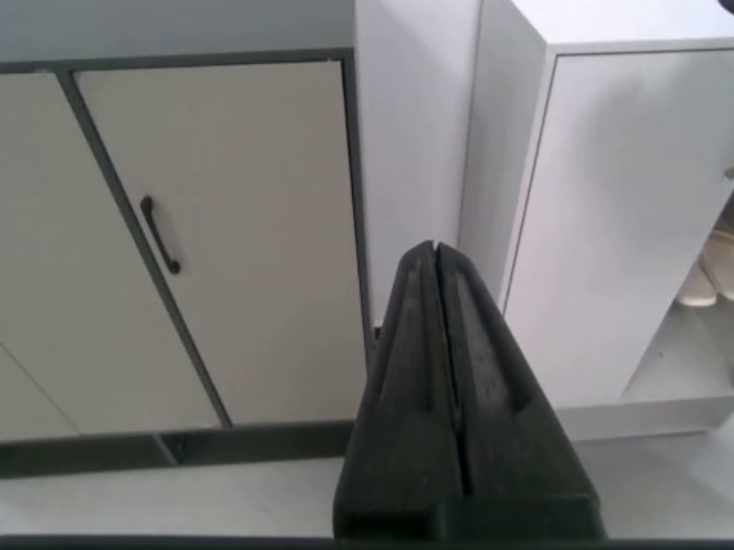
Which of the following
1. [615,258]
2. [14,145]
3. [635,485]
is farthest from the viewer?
[635,485]

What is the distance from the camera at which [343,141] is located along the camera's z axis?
21.34 inches

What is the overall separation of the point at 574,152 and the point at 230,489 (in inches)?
37.40

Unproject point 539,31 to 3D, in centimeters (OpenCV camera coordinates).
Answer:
(17.6, -25.0, 51.2)

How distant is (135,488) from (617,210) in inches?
42.47

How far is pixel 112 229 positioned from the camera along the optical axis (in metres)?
0.636

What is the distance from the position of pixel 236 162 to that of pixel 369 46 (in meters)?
0.349

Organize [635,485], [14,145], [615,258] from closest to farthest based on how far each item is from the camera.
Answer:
[14,145] < [615,258] < [635,485]

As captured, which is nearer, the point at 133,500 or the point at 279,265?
the point at 279,265

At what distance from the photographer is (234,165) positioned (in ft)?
1.866

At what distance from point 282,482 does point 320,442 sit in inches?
4.93

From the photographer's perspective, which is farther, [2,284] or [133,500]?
[133,500]

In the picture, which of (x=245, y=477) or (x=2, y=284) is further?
(x=245, y=477)

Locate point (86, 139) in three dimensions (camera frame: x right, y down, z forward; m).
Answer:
(-0.295, -0.142, 0.549)

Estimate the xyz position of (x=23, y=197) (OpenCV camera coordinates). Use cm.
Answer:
(-39.6, -8.9, 60.6)

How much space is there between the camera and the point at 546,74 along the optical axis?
505 millimetres

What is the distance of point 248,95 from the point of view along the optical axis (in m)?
0.510

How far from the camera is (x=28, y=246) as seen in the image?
66.0 centimetres

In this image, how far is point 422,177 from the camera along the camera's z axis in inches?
38.32

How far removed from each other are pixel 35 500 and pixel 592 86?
1278 mm

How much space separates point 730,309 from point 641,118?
28.29 inches

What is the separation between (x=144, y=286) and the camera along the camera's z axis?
2.312 ft

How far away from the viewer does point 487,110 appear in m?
0.749
